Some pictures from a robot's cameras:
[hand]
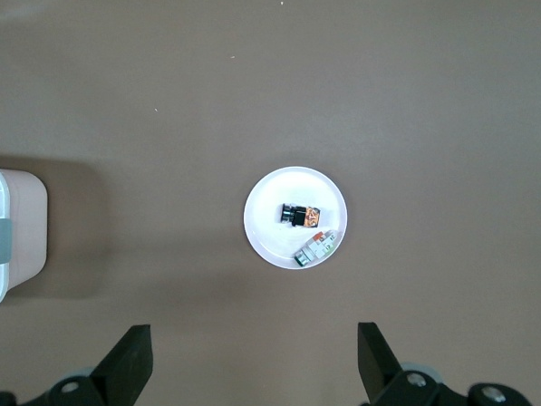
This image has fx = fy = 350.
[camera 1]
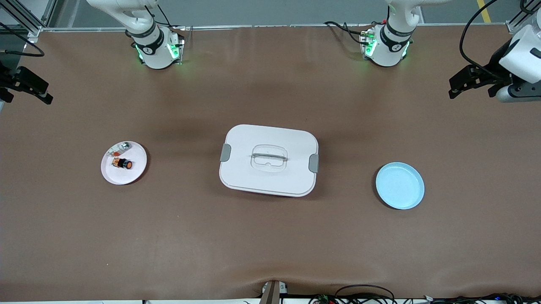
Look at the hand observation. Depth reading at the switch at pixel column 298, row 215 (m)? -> 0.622 m
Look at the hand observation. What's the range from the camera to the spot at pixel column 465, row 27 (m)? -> 0.621 m
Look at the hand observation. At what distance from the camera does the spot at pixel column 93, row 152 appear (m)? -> 0.648 m
